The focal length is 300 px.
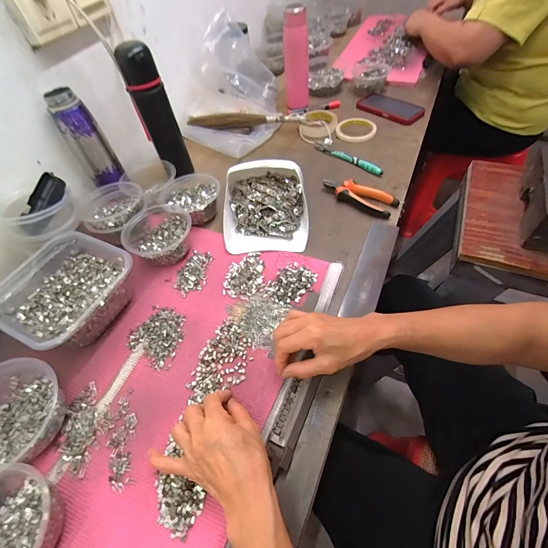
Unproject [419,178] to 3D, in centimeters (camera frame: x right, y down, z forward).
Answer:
(60.9, -40.1, 125.7)

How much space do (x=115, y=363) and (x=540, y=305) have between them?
1.858 ft

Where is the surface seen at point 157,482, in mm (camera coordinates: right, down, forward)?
(-134, 238, 343)

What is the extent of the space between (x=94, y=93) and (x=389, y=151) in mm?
644

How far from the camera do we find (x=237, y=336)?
17.26 inches

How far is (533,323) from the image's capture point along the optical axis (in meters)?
0.346

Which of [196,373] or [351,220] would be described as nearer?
[196,373]

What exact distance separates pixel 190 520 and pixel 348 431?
35.0cm

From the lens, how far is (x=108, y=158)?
60.7cm

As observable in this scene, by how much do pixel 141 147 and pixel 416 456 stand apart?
90.9 cm

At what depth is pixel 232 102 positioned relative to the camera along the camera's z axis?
0.826 metres

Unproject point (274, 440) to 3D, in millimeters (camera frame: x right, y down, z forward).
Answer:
(0, 195, 350)

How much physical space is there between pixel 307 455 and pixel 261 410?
0.243ft

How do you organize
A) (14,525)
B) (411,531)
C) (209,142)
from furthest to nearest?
1. (209,142)
2. (411,531)
3. (14,525)

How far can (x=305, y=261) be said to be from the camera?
0.509 m

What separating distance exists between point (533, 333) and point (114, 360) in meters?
0.543

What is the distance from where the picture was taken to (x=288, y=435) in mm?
354

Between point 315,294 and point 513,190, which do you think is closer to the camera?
point 315,294

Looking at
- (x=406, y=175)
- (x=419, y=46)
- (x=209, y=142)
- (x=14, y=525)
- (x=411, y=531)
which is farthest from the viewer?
(x=419, y=46)

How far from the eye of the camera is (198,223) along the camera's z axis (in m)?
0.589

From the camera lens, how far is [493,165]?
2.224 feet

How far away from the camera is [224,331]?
0.446 m

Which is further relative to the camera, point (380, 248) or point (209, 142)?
point (209, 142)
